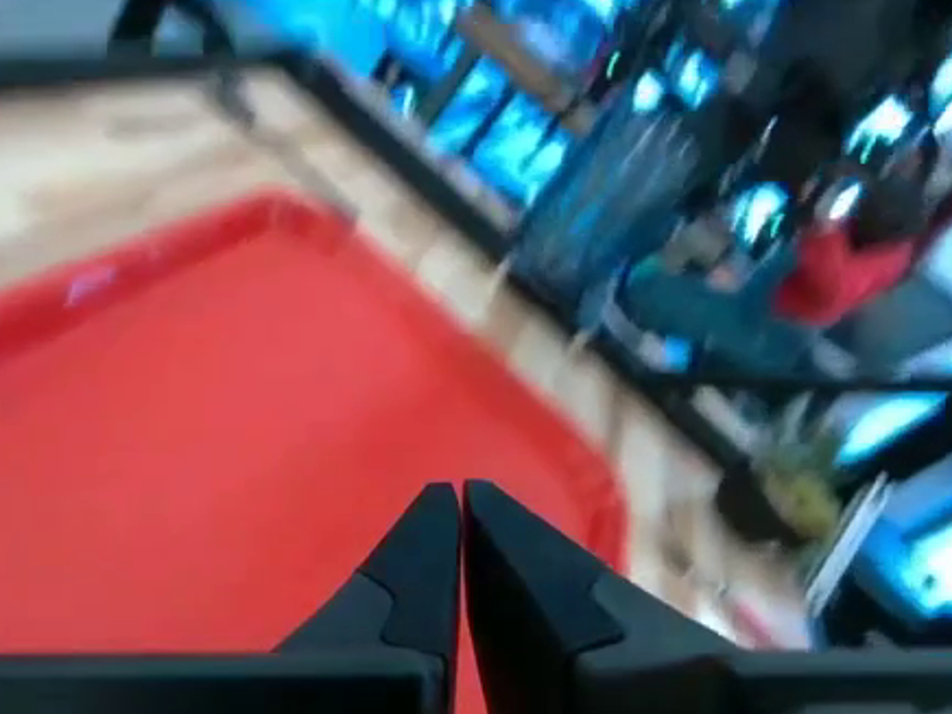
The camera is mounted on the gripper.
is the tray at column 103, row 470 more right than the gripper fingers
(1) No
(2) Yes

1

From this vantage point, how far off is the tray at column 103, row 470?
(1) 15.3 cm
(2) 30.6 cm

2

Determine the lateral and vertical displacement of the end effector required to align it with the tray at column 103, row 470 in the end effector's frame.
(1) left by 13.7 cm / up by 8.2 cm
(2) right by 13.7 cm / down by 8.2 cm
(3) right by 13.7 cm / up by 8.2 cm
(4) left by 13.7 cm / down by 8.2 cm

4

